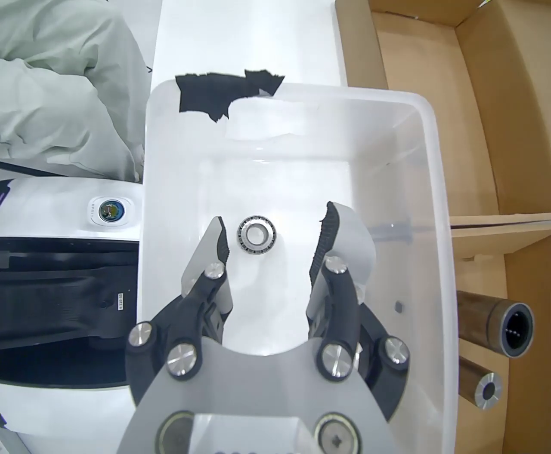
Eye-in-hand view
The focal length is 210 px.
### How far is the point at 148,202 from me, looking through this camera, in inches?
The depth is 4.6 inches.

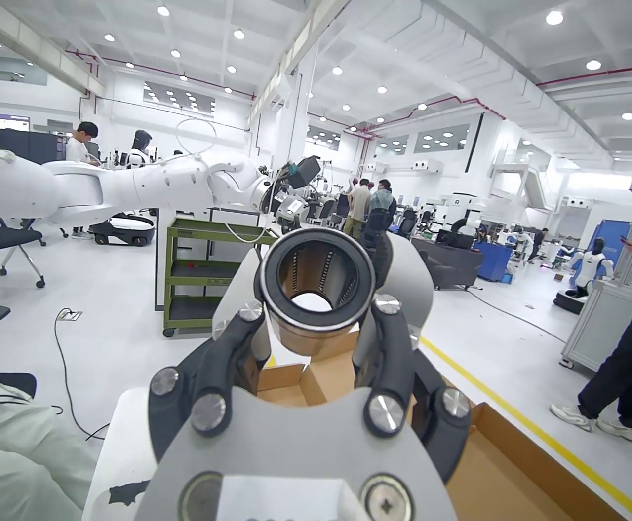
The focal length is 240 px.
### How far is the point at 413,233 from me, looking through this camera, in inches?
The depth is 154.1 inches.

